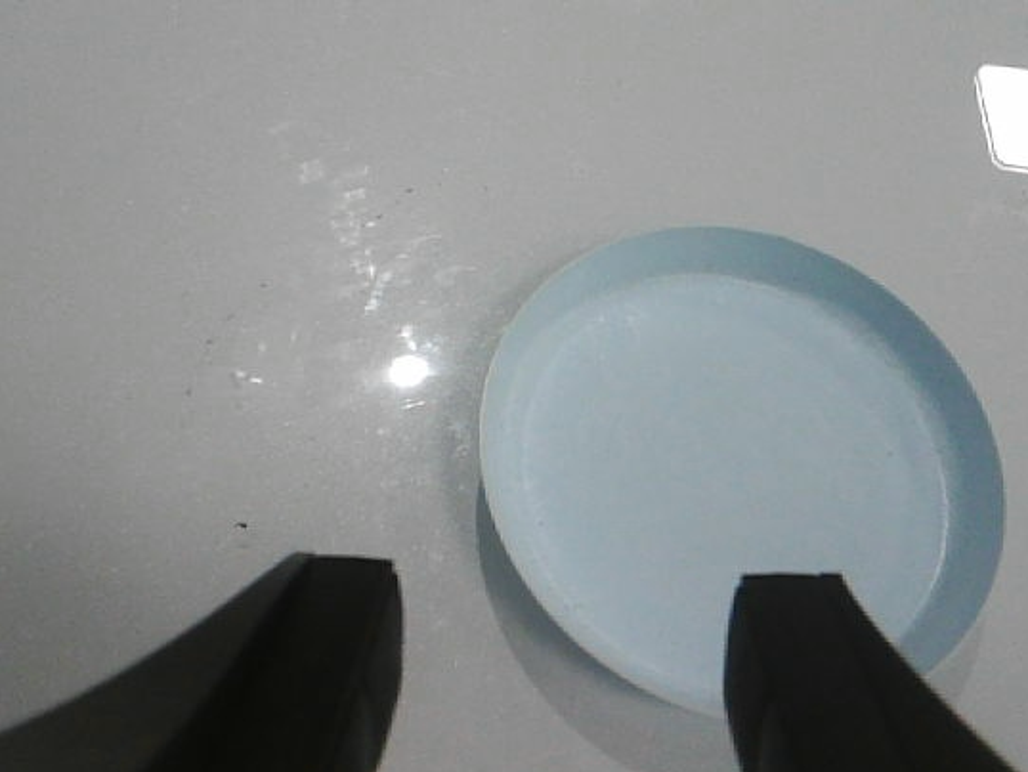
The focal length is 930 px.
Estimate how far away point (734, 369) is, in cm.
35.9
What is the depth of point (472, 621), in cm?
29.9
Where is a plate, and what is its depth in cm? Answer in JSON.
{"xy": [717, 406], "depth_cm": 35.0}
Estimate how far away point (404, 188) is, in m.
0.376
